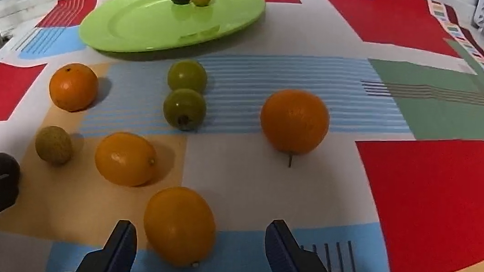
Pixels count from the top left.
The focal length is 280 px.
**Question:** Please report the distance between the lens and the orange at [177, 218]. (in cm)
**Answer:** 11.6 centimeters.

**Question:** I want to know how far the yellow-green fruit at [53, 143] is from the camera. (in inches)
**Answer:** 6.6 inches.

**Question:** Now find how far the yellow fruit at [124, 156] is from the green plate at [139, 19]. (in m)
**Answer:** 0.236 meters.

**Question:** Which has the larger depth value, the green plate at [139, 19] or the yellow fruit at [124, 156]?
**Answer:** The green plate.

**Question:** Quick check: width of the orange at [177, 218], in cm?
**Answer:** 3.1 centimeters.

